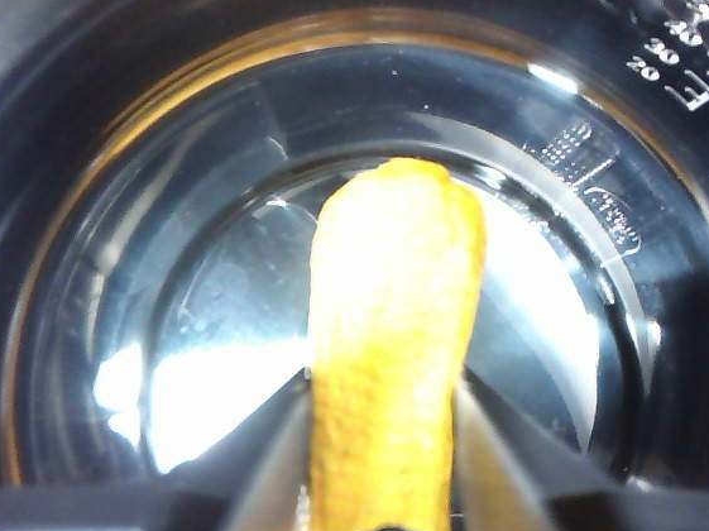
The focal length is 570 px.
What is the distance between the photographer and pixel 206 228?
0.168 meters

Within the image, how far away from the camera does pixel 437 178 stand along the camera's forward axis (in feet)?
0.394

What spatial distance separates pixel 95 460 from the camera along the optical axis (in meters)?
0.159

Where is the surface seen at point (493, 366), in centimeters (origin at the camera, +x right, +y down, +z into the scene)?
(4.3, 3.1, 17.5)

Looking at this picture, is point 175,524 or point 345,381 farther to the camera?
point 345,381

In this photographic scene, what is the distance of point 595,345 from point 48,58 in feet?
0.528

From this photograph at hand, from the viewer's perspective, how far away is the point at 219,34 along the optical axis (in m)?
0.128

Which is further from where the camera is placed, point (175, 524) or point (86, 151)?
point (86, 151)

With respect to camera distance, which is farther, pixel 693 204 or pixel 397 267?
pixel 693 204

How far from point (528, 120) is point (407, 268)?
0.214 feet

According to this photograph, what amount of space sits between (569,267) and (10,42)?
152 mm

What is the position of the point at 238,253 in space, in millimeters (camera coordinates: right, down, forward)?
(-34, -4, 170)

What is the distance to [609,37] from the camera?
12.0 centimetres

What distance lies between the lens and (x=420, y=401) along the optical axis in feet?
0.361

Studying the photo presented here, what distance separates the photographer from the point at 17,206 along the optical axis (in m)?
0.129

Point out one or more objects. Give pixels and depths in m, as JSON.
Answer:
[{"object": "yellow-orange corn", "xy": [392, 324], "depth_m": 0.112}, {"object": "shiny steamer bowl", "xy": [600, 283], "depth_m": 0.172}]

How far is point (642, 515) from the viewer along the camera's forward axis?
0.067 meters

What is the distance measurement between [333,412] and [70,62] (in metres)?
0.087
